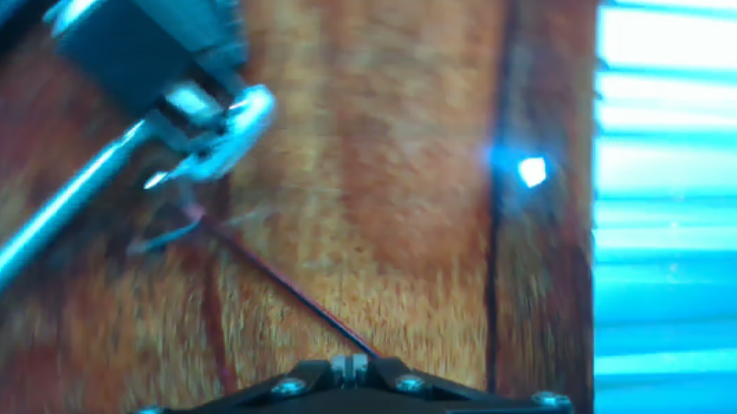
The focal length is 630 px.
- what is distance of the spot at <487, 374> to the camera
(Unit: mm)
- It's roughly 369 mm from the lens.
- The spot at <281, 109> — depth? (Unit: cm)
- It's roughly 34.5 cm from the lens.
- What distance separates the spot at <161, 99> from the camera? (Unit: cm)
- The depth is 26.1 cm.
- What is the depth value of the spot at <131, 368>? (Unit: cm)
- Estimated at 34.0 cm.
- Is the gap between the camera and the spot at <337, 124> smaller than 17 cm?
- nope
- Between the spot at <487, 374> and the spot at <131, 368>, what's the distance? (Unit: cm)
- Approximately 20.0 cm.
